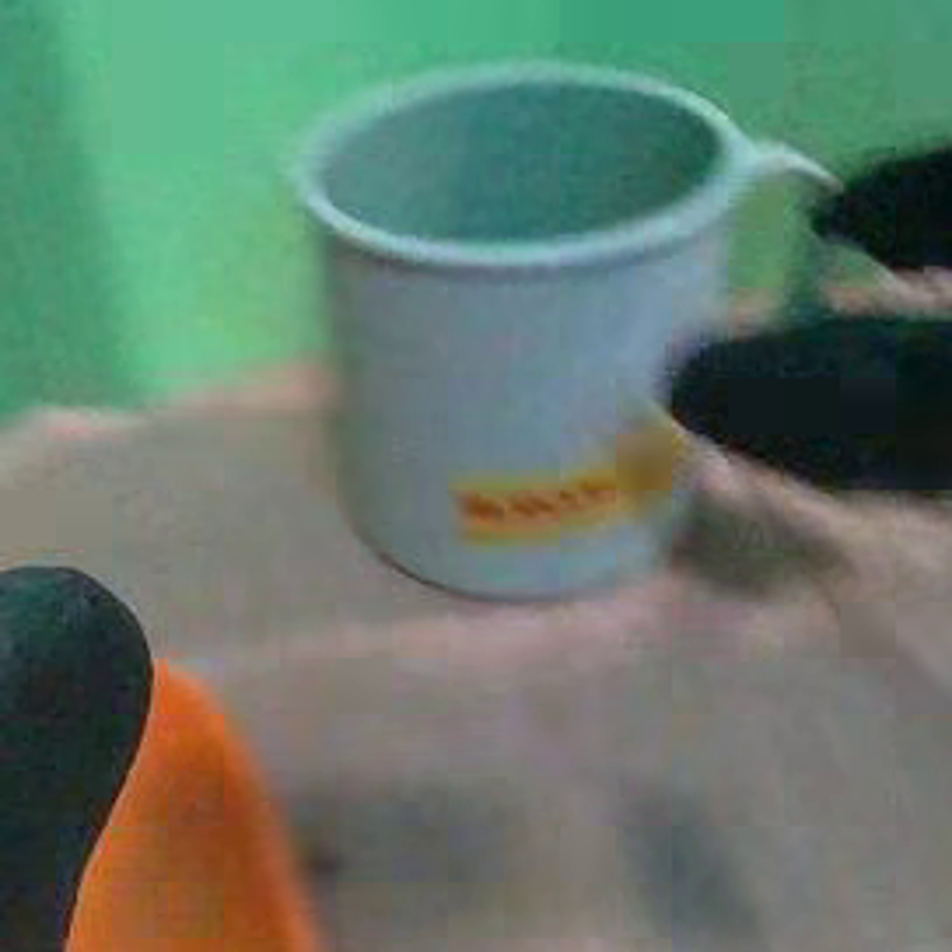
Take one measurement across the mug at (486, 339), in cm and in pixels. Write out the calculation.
Real size ~ 11.0 cm
Opposite edges: (392, 560), (603, 69)
Apparent size = sqrt((603 - 392)**2 + (560 - 69)**2) = 534 px
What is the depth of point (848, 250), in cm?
27.6
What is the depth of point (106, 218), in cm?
31.6
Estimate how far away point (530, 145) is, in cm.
29.6
